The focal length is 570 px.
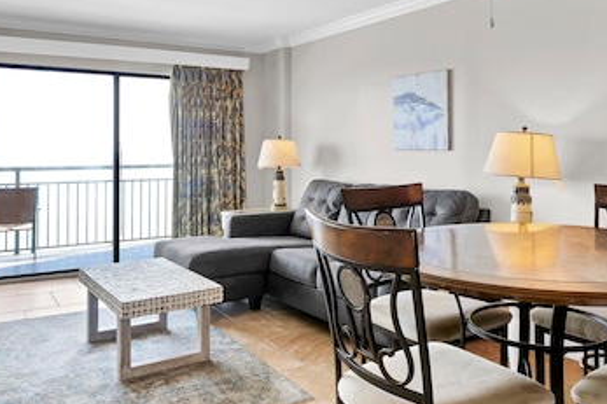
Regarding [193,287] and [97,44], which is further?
[97,44]

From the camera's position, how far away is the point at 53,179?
19.7ft

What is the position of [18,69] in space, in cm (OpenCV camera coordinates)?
(-267, -125, 530)

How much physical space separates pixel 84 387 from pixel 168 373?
1.39ft

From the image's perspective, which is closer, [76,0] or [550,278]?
[550,278]

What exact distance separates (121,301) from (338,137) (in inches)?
116

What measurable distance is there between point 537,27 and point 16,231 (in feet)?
16.7

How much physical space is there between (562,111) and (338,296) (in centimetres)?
231

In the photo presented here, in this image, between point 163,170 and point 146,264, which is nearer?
point 146,264

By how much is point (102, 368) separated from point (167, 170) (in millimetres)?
3481

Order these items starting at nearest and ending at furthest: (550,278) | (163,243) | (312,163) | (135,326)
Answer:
(550,278) → (135,326) → (163,243) → (312,163)

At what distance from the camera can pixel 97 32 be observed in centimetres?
544

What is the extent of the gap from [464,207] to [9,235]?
4.51m

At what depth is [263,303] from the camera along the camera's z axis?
4.65 meters

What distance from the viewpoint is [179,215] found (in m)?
5.99

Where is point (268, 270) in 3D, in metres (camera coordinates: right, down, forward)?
(-0.27, 0.51, 4.45)

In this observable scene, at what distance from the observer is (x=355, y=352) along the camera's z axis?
5.77ft

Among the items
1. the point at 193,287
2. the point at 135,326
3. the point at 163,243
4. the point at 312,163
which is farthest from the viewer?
the point at 312,163

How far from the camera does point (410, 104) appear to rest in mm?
4482

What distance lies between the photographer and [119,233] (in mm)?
5919

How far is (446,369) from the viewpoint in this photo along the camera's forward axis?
5.75ft

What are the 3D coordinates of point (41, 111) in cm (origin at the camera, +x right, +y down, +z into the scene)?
(-257, -90, 559)

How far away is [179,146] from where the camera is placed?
595 cm
